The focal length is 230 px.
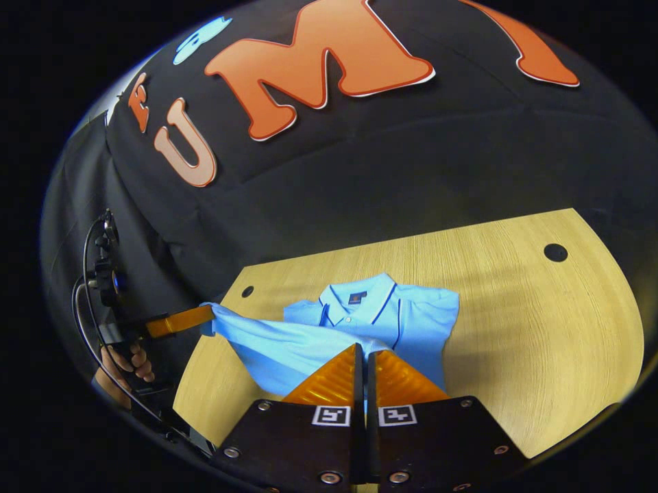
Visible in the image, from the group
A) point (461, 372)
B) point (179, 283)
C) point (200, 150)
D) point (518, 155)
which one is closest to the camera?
point (461, 372)

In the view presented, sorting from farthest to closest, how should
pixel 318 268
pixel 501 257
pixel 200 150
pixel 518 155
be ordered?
pixel 318 268, pixel 200 150, pixel 501 257, pixel 518 155

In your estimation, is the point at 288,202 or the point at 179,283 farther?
the point at 179,283

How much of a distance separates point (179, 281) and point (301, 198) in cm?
66.8

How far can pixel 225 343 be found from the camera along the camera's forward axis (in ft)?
1.586

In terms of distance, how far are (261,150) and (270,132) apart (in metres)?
0.054

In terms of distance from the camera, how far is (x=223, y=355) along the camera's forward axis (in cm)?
44.9

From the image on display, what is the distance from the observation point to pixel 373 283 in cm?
43.0

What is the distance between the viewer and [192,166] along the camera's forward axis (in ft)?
1.476

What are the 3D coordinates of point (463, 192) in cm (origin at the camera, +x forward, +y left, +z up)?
(35.6, -25.7, 12.2)

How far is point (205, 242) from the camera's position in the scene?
25.49 inches

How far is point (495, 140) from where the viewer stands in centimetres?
23.8

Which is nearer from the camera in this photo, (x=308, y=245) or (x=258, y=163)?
(x=258, y=163)

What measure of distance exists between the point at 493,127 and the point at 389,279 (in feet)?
1.222

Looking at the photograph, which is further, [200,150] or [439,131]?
[200,150]

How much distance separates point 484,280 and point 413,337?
6.74 inches

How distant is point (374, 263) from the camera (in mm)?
498

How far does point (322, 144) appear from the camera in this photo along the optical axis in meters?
0.343

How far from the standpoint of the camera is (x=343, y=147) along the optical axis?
0.341m

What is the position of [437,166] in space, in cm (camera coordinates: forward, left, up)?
(32.5, -18.4, 16.1)

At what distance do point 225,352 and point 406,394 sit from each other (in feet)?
1.751

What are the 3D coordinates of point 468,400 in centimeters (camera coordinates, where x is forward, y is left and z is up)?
(5.2, -5.2, -7.0)

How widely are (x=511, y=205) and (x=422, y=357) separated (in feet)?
1.277
